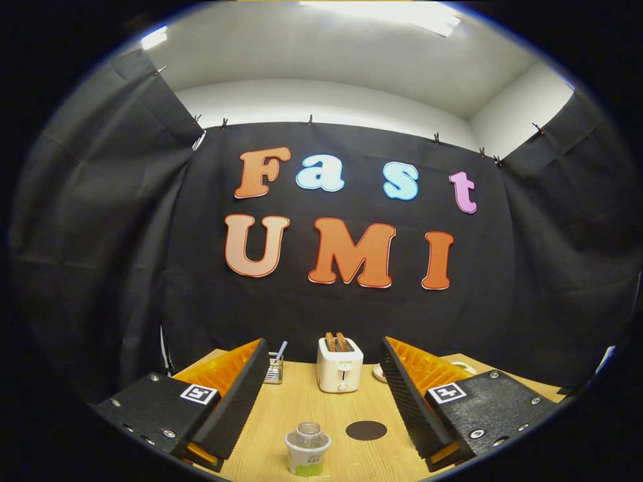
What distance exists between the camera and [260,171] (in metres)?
1.013

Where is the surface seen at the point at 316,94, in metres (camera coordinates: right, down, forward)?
(-0.072, -1.993, 2.027)

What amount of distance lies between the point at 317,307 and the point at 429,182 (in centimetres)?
89.3

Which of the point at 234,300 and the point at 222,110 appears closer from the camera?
the point at 234,300

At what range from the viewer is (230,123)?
1229mm

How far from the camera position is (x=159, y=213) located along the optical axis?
0.802 metres

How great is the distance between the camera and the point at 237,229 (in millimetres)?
916

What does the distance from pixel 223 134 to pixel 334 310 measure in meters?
1.275

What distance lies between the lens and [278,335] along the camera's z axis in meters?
0.814

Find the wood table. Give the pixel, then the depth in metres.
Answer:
(294,409), 0.403 metres

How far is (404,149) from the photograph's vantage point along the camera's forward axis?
108.0 centimetres

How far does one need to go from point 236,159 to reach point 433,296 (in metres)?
1.248

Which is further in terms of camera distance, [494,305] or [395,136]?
[395,136]

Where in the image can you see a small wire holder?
(274, 369)

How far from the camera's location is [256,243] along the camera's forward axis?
90.5cm

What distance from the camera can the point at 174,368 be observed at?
697mm

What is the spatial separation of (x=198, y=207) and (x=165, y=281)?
430 mm

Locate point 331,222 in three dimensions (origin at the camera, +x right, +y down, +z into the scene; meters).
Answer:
(0.043, -0.088, 0.909)

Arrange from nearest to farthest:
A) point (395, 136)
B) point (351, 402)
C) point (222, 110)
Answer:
point (351, 402)
point (395, 136)
point (222, 110)

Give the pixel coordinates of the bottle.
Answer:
(307, 447)
